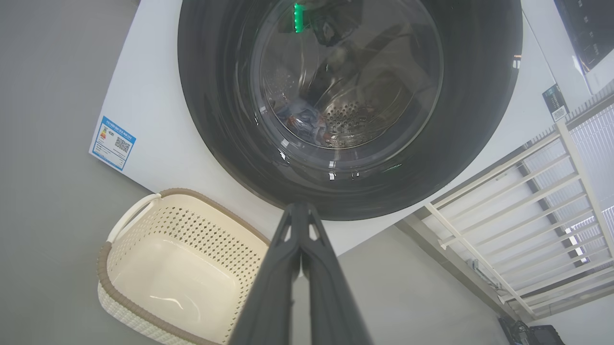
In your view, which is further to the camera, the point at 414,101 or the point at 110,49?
the point at 110,49

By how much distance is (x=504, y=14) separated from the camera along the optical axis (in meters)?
0.266

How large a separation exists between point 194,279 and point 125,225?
215 mm

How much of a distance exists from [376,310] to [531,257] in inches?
65.50

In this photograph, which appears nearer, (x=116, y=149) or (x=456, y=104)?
(x=456, y=104)

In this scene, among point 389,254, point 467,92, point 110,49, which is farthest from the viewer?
point 389,254

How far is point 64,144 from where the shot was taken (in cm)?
46.8

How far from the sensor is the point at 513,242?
1.676 metres

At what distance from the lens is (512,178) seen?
1.455m

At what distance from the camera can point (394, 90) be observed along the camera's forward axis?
0.383m

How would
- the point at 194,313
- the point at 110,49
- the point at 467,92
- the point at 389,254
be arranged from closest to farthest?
1. the point at 467,92
2. the point at 194,313
3. the point at 110,49
4. the point at 389,254

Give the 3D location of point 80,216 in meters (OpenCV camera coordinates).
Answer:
(-0.432, 0.060, 0.420)

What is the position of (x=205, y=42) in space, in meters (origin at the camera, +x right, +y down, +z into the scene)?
(-0.145, -0.198, 0.316)

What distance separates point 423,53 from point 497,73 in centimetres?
10.3

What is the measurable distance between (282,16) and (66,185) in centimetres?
51.0

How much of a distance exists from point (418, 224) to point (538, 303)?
1.305m

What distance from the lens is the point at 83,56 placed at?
626 millimetres

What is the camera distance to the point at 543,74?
33.7cm

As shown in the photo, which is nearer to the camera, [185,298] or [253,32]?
[253,32]

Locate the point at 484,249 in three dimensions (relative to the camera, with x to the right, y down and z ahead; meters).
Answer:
(1.332, 0.494, 1.748)

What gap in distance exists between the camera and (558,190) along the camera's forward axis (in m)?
1.412

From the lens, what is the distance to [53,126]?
0.471 m

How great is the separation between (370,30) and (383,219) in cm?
36.5
